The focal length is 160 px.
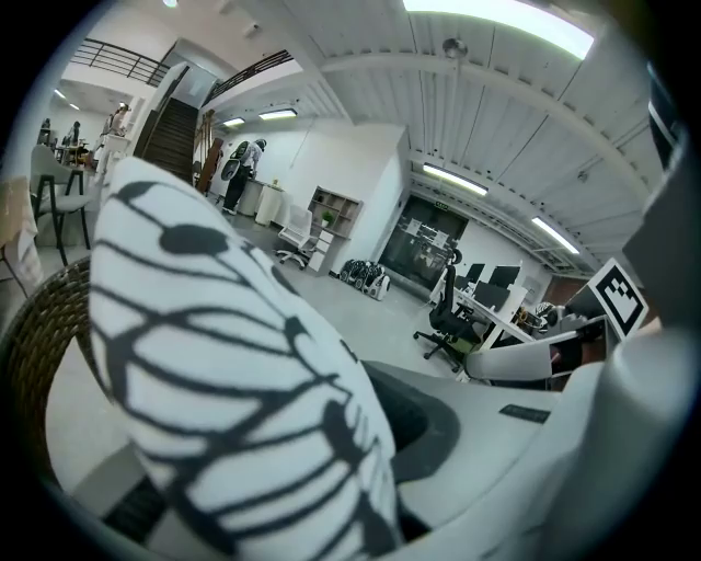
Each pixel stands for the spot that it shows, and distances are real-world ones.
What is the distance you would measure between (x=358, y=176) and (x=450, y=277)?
6.645ft

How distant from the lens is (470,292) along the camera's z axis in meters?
2.01

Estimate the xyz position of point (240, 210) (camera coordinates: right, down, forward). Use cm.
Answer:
(-214.0, -130.3, 280.3)

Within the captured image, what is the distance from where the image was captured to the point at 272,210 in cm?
278.3

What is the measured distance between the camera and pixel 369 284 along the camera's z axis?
2.66 meters

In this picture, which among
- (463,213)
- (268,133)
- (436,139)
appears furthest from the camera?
(463,213)

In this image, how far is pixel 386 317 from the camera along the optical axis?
2132 millimetres

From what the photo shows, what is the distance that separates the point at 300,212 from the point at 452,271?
2015mm

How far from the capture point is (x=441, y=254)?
4354mm

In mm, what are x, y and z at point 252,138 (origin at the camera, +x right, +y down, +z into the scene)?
(-2580, -3712, 3280)

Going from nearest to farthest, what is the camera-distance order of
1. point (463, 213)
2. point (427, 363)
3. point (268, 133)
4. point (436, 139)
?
point (427, 363) < point (436, 139) < point (268, 133) < point (463, 213)

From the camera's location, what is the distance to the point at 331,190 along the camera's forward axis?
258.0 cm

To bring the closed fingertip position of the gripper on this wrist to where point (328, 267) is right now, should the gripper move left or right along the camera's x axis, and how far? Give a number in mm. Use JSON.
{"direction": "left", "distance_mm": 332}

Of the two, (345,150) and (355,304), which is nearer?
(355,304)

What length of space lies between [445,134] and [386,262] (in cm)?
356.9

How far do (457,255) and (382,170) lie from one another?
5.584 ft

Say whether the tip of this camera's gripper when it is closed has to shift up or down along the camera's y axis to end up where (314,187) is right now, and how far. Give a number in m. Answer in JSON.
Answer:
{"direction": "up", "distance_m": 1.628}

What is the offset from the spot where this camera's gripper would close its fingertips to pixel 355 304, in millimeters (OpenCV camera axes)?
(78, 299, 1988)

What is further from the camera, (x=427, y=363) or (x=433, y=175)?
(x=433, y=175)

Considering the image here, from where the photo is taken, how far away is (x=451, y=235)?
165.37 inches

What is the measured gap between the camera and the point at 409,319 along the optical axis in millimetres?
2429

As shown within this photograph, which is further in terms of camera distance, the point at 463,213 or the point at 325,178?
the point at 463,213

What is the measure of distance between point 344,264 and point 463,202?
363.2 centimetres

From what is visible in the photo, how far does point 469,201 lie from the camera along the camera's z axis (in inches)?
122.66

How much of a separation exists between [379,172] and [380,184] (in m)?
0.19

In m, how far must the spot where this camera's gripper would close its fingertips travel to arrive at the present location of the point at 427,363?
1.77

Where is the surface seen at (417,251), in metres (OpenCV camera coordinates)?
(2.027, -0.742, 4.607)
